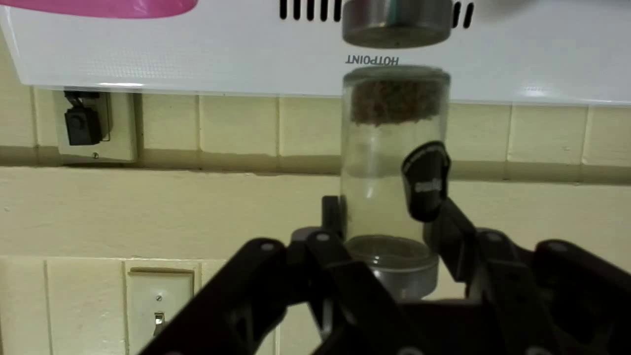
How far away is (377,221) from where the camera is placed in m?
0.152

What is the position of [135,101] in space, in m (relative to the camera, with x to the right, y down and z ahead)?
(-0.188, -0.080, 0.374)

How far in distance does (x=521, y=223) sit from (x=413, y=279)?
29.6cm

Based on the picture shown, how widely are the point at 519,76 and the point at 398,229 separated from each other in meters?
0.261

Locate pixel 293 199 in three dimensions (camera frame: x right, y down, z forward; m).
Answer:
(-0.026, 0.022, 0.376)

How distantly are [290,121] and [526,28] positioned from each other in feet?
0.754

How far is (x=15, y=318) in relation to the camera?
40.4 centimetres

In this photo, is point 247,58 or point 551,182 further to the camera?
point 551,182

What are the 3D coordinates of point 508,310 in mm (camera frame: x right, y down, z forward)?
(43, 30, 83)

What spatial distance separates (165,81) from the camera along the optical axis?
1.042ft

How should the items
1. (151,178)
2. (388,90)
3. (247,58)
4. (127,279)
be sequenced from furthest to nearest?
1. (127,279)
2. (151,178)
3. (247,58)
4. (388,90)

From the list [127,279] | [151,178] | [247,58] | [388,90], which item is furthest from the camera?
[127,279]

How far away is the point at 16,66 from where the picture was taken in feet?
1.009

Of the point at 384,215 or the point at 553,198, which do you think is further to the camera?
the point at 553,198

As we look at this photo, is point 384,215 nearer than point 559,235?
Yes

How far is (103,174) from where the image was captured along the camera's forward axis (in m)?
0.367

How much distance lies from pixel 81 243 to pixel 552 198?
49.6cm

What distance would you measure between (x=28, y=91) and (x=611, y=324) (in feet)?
1.569

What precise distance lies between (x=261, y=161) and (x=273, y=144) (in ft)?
0.074

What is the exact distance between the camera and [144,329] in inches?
16.00

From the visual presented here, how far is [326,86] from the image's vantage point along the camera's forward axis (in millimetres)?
324

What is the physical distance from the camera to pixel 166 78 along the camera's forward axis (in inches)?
12.47

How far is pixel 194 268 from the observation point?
1.313 feet
